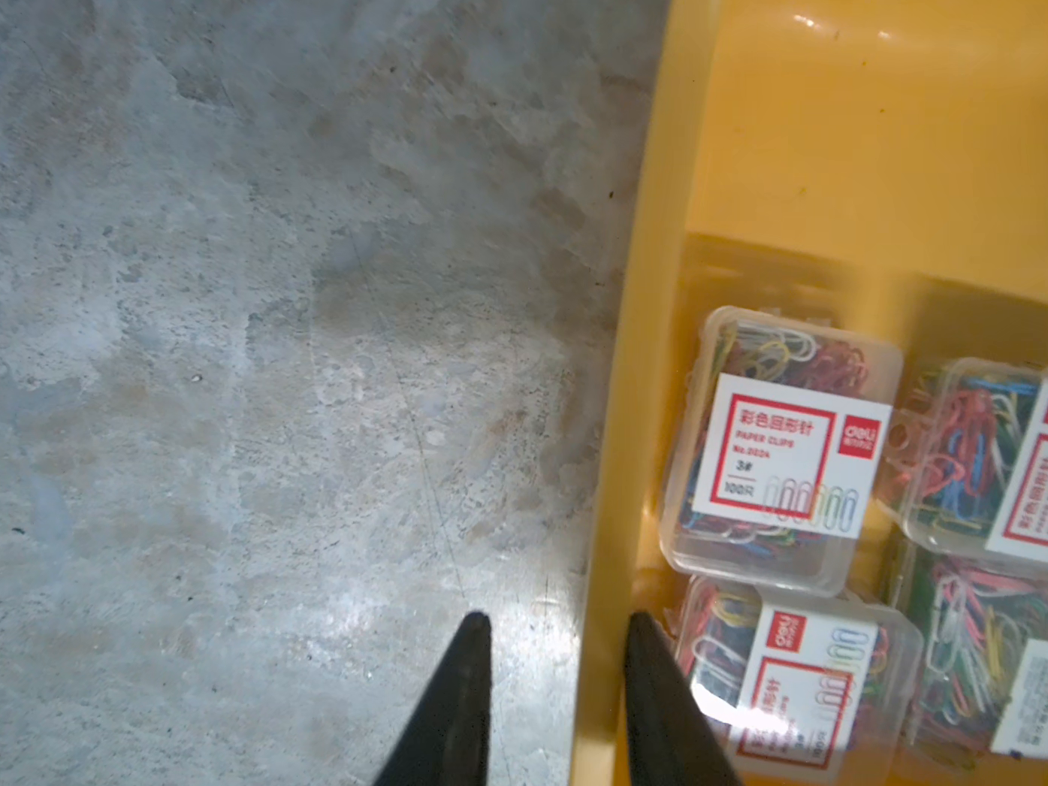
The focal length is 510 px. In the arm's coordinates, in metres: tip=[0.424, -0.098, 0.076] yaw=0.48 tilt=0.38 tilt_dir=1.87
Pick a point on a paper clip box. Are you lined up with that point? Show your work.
Paper clip box: at (794, 697)
Where the gripper would land: (555, 631)
Offset right in the image ≈ 0.069 m
Offset up in the image ≈ -0.046 m
Image right, in the arm's axes = (cos(yaw), sin(yaw)) = (cos(0.48), sin(0.48)) = (0.887, 0.462)
Image up, in the arm's axes = (-sin(yaw), cos(yaw)) = (-0.462, 0.887)
Move = offset right × image right + offset up × image up = 0.069 × (0.887, 0.462) + (-0.046) × (-0.462, 0.887) = (0.082, -0.009) m
New position = tip + move = (0.424, -0.098) + (0.082, -0.009) = (0.506, -0.107) m
Length of the move = √(0.082² + (-0.009)²) = 0.082 m
Lined up (within 0.02 m)? 0.082 ≥ 0.02, so no
